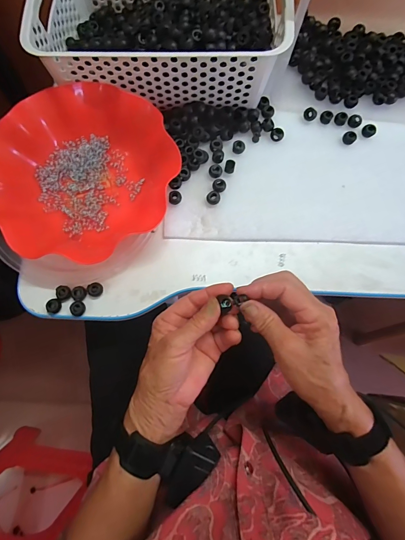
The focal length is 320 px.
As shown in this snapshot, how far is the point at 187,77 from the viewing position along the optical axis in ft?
1.24

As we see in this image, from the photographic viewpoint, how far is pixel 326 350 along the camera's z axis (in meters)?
0.29

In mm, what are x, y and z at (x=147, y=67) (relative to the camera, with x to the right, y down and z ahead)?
(-66, -239, 364)

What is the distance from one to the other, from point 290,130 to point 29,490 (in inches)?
44.23

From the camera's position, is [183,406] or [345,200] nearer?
[183,406]

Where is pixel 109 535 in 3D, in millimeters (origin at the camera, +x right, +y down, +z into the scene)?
(-86, 242, 300)

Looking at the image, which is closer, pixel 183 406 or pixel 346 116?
pixel 183 406

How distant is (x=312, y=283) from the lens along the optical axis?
41.9 centimetres

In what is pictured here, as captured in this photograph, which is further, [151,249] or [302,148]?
[302,148]

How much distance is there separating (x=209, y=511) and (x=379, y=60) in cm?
59.5

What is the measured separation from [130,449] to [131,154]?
1.137ft

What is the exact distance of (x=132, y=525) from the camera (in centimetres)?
31.0

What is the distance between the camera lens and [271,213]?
0.43m

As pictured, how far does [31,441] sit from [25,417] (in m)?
0.13

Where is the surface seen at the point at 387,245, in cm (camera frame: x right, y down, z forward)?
(23.9, -3.3, 43.1)

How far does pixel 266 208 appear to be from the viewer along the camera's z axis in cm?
43.1

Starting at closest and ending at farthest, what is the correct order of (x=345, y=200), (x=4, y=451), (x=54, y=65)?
1. (x=54, y=65)
2. (x=345, y=200)
3. (x=4, y=451)

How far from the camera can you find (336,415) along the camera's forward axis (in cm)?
29.4

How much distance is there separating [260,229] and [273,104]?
191 millimetres

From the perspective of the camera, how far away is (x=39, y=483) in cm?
92.1

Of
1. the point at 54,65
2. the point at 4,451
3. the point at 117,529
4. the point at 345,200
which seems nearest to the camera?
the point at 117,529

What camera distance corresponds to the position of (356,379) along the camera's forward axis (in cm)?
107.6

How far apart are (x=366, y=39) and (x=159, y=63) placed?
0.32 m
